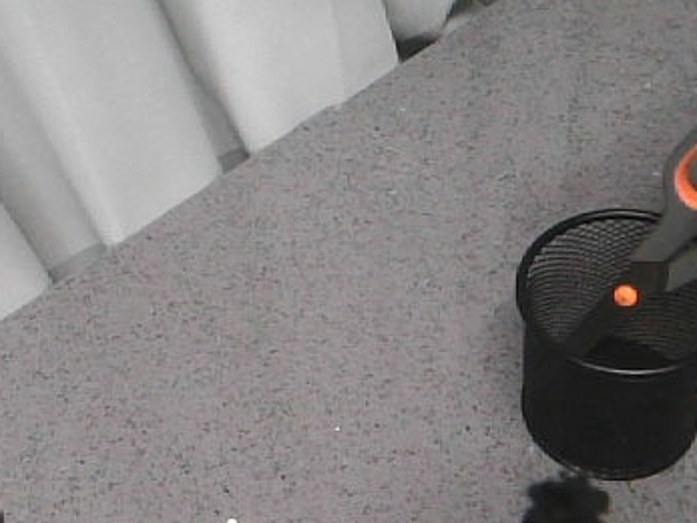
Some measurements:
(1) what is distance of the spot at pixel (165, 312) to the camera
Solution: 574 millimeters.
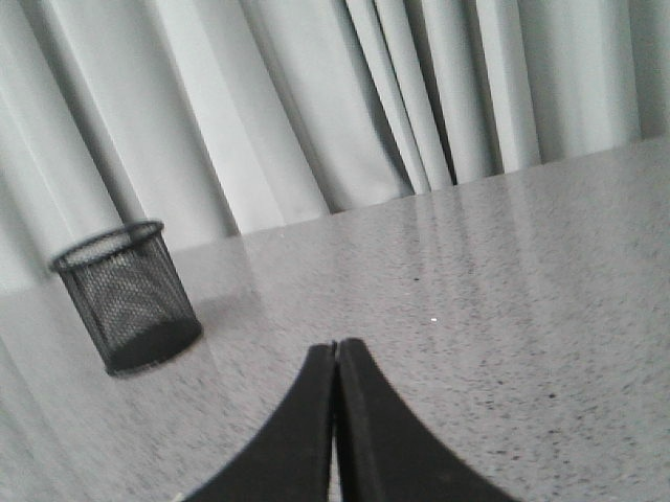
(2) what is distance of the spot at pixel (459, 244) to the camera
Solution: 462 millimeters.
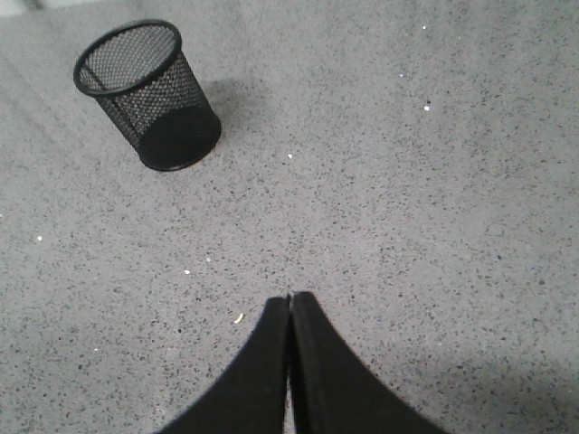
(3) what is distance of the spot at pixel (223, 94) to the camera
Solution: 443 millimeters.
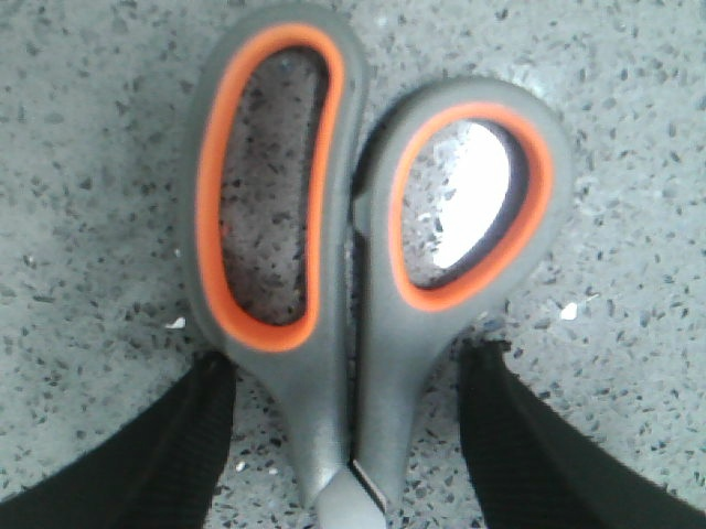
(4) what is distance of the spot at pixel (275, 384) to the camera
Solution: 117 millimeters.
